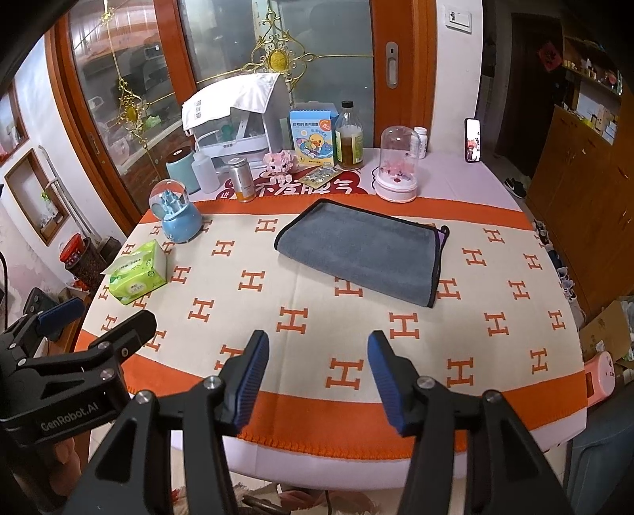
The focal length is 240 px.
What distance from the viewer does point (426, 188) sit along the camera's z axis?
22.32 inches

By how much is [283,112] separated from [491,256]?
713mm

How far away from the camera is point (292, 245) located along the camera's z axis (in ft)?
1.45

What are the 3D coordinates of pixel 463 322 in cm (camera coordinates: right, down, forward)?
(23.8, 8.2, 34.0)

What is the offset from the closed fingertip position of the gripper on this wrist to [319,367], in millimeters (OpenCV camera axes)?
(1, 98, 198)

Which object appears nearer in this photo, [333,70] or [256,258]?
[256,258]

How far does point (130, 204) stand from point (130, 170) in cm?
20.7

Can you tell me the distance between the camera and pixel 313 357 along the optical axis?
1.105 feet

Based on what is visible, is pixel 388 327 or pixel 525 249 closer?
pixel 388 327

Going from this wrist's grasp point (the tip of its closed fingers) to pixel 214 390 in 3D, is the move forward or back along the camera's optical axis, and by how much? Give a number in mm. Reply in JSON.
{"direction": "back", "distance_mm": 52}

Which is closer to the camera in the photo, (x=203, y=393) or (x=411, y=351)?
(x=203, y=393)

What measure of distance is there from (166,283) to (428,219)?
59.1 cm

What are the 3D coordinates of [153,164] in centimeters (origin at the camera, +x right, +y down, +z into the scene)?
(-81.8, -53.7, 92.0)

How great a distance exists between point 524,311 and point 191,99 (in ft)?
3.28

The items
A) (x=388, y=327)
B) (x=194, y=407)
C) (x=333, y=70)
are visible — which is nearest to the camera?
(x=194, y=407)

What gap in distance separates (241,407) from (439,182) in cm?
69.8

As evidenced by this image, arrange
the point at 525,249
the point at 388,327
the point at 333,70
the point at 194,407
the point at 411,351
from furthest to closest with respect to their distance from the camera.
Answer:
1. the point at 333,70
2. the point at 525,249
3. the point at 388,327
4. the point at 411,351
5. the point at 194,407

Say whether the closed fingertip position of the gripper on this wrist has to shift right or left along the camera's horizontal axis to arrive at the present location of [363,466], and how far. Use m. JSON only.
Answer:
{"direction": "right", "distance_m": 0.057}

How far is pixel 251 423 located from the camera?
11.04 inches

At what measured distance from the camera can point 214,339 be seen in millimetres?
365

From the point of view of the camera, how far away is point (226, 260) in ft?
1.54

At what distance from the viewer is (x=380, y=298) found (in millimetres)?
386

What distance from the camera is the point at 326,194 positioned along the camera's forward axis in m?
0.57

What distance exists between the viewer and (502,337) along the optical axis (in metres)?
0.31

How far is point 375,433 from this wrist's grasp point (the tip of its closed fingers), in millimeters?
230

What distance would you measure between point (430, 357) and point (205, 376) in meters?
0.34

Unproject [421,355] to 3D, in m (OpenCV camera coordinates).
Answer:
(0.152, 0.123, 0.319)
